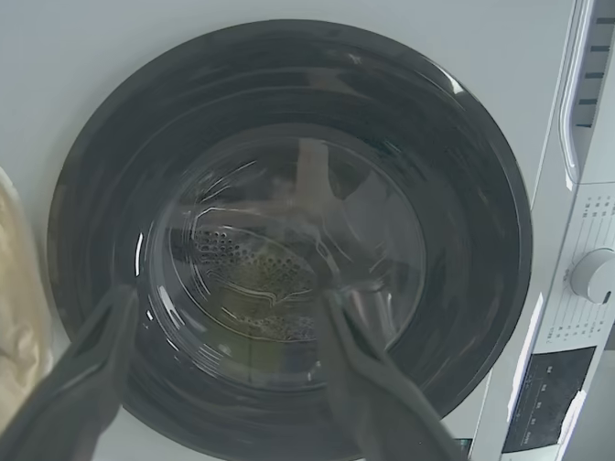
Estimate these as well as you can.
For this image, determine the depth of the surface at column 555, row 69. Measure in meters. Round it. Approximately 0.45 meters.
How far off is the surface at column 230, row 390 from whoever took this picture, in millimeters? Close to 534 millimeters.
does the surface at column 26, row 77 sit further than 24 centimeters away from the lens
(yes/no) yes
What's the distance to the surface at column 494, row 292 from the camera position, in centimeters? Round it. About 51 centimeters.
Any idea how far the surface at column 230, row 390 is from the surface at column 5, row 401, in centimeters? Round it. Looks like 25 centimeters.
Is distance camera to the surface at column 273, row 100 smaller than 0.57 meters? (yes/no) yes
